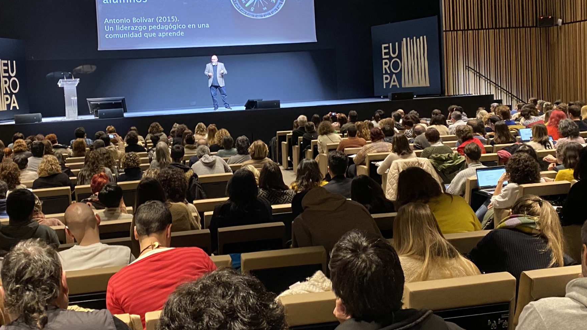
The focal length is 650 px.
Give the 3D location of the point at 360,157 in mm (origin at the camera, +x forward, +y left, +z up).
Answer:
(7062, -713, 85)

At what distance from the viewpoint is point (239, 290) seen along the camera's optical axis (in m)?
1.21

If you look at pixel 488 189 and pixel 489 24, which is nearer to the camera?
pixel 488 189

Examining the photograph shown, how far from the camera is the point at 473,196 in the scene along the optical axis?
5.18 m

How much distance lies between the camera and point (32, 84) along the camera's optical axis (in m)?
15.5

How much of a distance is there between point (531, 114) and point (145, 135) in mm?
7112

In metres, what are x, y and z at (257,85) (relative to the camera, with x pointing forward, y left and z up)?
(17.16, 0.96, 2.12)

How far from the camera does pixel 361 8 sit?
17.2 meters

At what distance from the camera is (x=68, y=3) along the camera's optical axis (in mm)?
15385

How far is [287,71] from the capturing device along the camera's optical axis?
17.3m

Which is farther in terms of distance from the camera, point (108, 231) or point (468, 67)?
point (468, 67)

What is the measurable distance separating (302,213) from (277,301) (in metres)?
2.37

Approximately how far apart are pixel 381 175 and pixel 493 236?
356 centimetres

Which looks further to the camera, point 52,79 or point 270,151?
point 52,79

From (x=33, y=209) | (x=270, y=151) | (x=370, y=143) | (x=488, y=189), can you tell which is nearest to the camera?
(x=33, y=209)

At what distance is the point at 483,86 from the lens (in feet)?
53.6

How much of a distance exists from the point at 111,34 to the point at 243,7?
3272mm

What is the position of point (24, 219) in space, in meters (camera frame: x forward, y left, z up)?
(3.52, 1.49, -0.30)

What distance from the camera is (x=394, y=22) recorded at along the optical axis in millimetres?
16271

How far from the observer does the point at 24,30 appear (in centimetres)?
1506

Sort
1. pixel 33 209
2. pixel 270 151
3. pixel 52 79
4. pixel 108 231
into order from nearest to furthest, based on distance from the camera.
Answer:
pixel 33 209 < pixel 108 231 < pixel 270 151 < pixel 52 79

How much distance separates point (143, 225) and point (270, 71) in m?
14.7

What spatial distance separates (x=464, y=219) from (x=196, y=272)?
6.08ft
